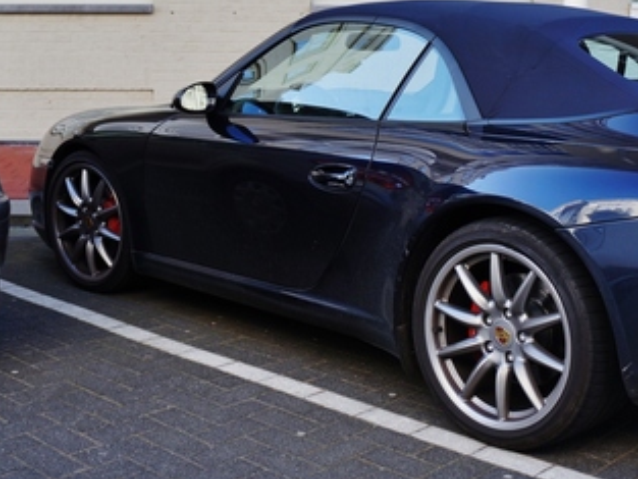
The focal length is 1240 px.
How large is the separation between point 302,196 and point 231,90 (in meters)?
0.85

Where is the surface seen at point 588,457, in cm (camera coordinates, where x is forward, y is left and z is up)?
(392, -86, -70)

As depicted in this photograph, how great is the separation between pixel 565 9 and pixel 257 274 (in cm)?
161

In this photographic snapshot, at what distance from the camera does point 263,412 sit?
14.4ft

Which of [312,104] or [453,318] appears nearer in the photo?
[453,318]

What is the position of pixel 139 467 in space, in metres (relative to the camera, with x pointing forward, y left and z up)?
(3.87, 0.54, -0.69)

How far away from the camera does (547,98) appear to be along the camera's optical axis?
4091mm

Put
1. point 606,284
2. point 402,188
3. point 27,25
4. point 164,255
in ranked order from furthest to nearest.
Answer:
point 27,25 > point 164,255 > point 402,188 > point 606,284

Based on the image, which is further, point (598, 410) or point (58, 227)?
point (58, 227)

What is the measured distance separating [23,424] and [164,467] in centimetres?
66

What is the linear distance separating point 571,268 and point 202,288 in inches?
81.3

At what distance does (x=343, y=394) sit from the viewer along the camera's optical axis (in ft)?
15.0

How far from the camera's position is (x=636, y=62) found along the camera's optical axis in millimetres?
4364

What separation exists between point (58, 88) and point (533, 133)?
308 inches

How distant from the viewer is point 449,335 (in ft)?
13.6

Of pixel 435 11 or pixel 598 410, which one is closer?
pixel 598 410

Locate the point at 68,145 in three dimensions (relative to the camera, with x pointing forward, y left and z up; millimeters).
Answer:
(6071, 1201, 454)

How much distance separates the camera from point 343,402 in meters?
4.49

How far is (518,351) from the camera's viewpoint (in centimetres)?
390

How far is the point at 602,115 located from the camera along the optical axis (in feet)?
12.8

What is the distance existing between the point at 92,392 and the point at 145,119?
1511 mm

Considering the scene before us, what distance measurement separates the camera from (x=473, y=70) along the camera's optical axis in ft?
14.1

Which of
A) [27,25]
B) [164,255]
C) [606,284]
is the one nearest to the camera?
[606,284]
